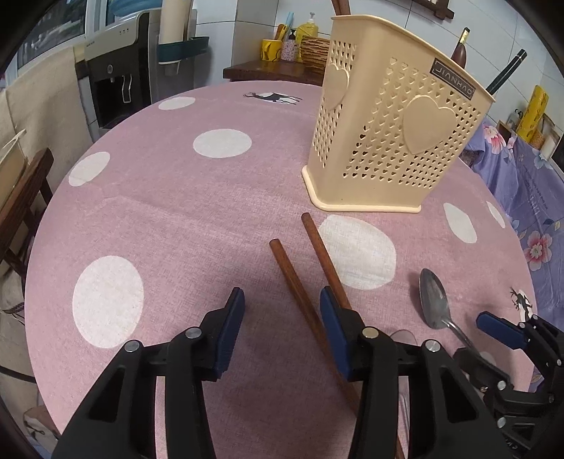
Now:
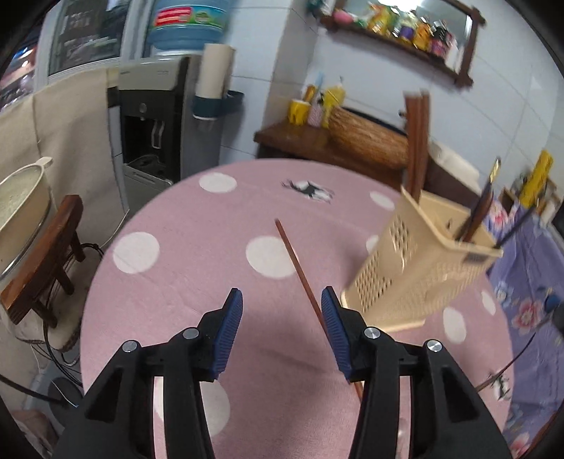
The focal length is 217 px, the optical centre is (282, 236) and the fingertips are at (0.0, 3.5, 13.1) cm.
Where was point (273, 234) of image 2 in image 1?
[227, 127]
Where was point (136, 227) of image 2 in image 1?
[93, 150]
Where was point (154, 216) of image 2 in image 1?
[110, 138]
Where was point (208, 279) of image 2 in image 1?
[150, 169]
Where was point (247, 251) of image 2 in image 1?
[195, 140]
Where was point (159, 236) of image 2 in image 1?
[111, 150]
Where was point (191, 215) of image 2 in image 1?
[146, 128]
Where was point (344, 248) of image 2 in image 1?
[308, 133]
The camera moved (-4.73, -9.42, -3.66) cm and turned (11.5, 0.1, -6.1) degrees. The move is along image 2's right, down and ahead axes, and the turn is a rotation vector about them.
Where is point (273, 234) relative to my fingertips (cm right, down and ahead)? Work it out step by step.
Match in image 1: (227, 127)
Lens distortion: too large to triangulate
Depth by eye ≈ 31.2 cm
Right of the camera = (x - centre x) * depth / focal length = (273 - 282) * 31.2 / 217 = -1.3 cm
Down from the camera = (y - centre y) * depth / focal length = (234 - 236) * 31.2 / 217 = -0.3 cm
Offset = (right, down, depth) - fingertips = (-1.3, -0.3, 31.2) - (0.0, 3.5, 13.1) = (-1.3, -3.8, 18.1) cm
Would the fingertips close on that exact spot? no
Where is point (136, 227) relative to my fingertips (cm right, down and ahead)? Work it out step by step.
Match in image 1: (93, 150)
Lens distortion: too large to triangulate
Depth by eye ≈ 26.0 cm
Right of the camera ≈ -20.9 cm
Down from the camera ≈ -1.4 cm
Offset = (right, down, depth) - fingertips = (-20.9, -1.4, 26.0) - (0.0, 3.5, 13.1) = (-20.9, -4.9, 12.9) cm
Would the fingertips close on that exact spot? no
